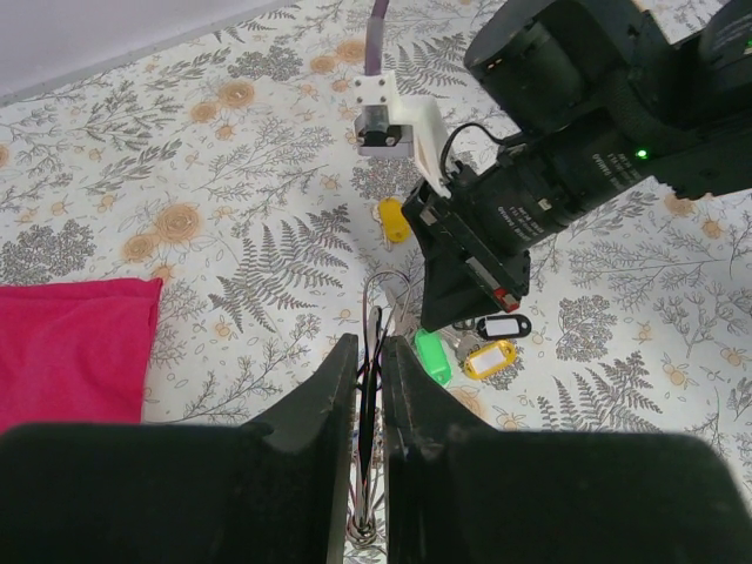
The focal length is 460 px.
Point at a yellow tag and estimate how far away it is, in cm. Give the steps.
Pixel: (495, 357)
Opposite edges: (465, 372), (515, 347)
Size in the image = √((515 - 465)² + (372 - 347)²) = 56 px
Actual size ≈ 5.0 cm
Distance from the camera = focal length × actual size / size in the image = 460 × 5.0 / 56 = 41.1 cm
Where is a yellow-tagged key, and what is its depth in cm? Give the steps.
Pixel: (397, 228)
Opposite edges: (386, 198), (401, 242)
Size in the image = √((401 - 386)² + (242 - 198)²) = 46 px
Actual size ≈ 4.7 cm
Distance from the camera = focal length × actual size / size in the image = 460 × 4.7 / 46 = 47.0 cm
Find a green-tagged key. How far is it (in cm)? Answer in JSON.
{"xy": [431, 355], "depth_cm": 38.5}
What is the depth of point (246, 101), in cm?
50.3
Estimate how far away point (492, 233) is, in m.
0.287
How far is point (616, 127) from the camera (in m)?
0.220
